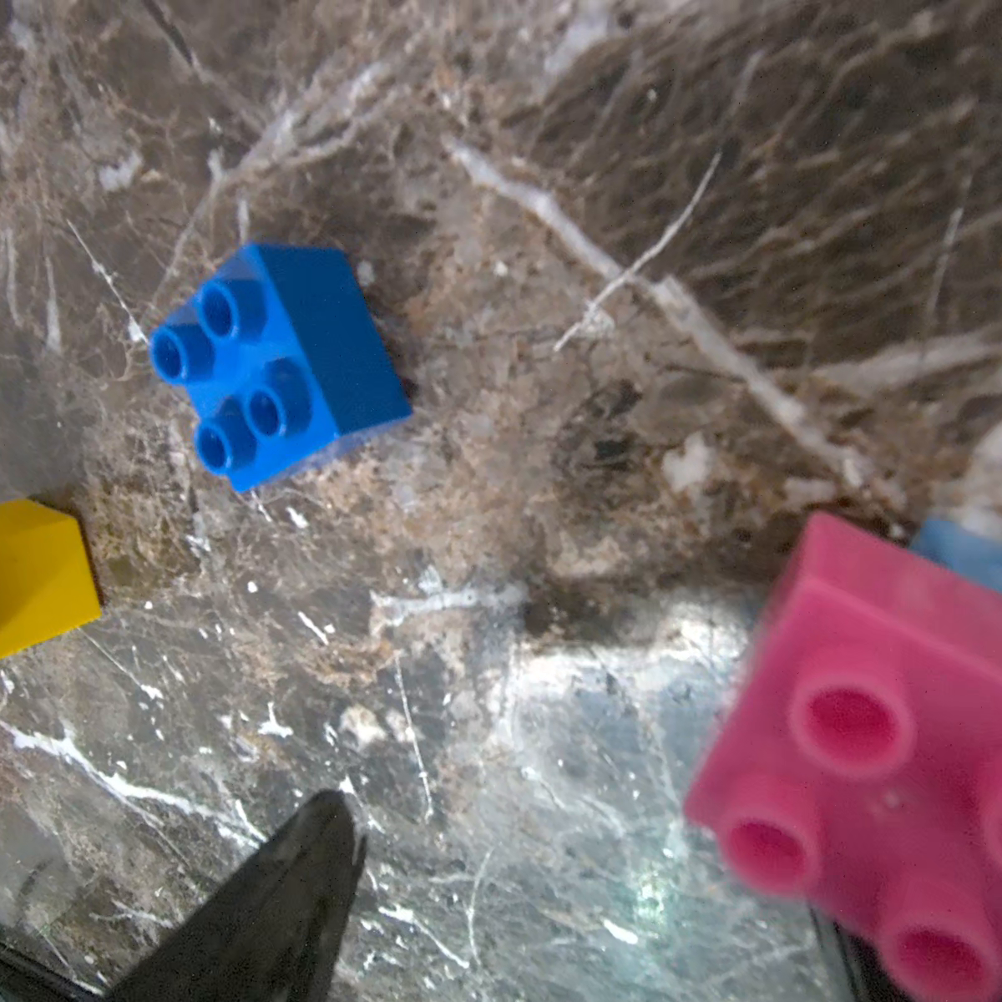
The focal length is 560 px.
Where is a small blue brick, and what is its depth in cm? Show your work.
Pixel: (270, 349)
Edges: (191, 400), (369, 312)
Span in the image = sqrt((369 - 191)^2 + (400 - 312)^2) = 199 px
True span: about 3.6 cm
Distance from the camera = focal length * true span / span in the image = 560 * 3.6 / 199 = 10.1 cm
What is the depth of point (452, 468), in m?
0.110
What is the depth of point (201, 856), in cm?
20.6
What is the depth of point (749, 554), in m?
0.091
